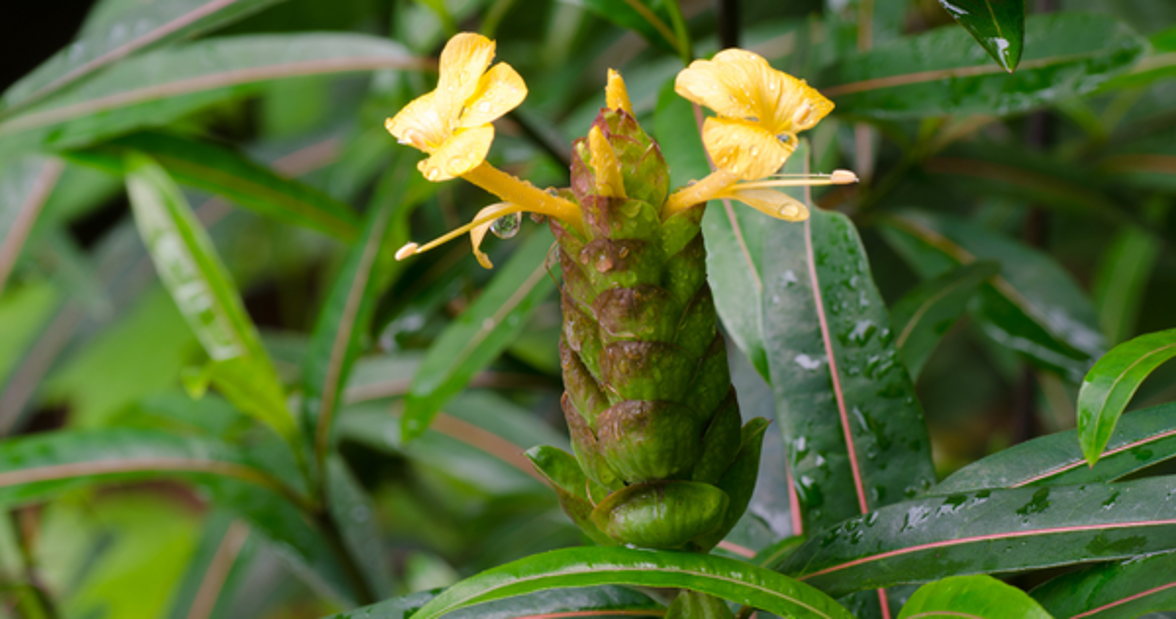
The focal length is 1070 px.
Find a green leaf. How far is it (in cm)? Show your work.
Location: (839, 375)
Edges: (804, 222), (867, 508)
Apparent size = √((867 - 804)² + (508 - 222)²) = 293 px
Actual size ≈ 5.0 cm
Depth = focal length × actual size / apparent size = 1070 × 5.0 / 293 = 18.3 cm
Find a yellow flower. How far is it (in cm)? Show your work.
Location: (471, 138)
Edges: (445, 44), (490, 265)
Apparent size = √((490 - 445)² + (265 - 44)²) = 226 px
Actual size ≈ 2.9 cm
Depth = focal length × actual size / apparent size = 1070 × 2.9 / 226 = 13.7 cm
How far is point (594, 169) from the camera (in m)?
0.140
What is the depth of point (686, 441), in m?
0.146
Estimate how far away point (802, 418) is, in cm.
18.4
